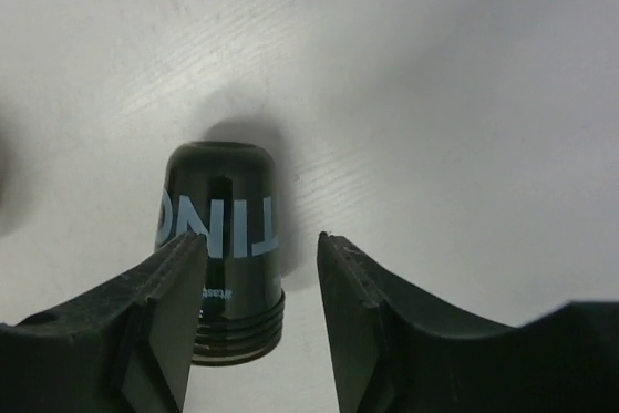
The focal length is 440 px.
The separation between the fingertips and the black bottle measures 8.8 cm.
